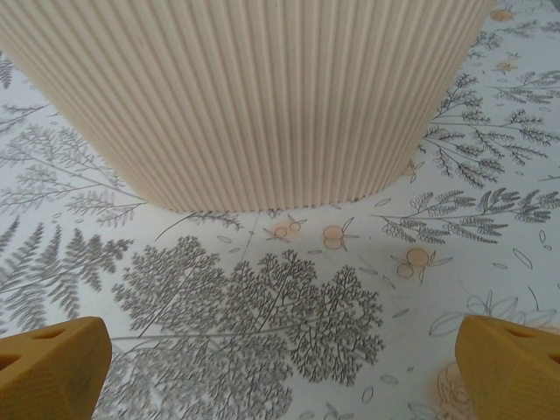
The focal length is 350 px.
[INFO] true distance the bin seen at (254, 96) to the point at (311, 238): 3.8 inches.
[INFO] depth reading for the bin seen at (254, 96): 5.1 inches.
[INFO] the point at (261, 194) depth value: 7.5 inches.
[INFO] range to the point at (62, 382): 3.0 inches.
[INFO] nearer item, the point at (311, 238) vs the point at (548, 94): The point at (311, 238).
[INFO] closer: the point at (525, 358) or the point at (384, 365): The point at (525, 358).
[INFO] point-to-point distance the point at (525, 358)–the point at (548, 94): 10.0 inches.
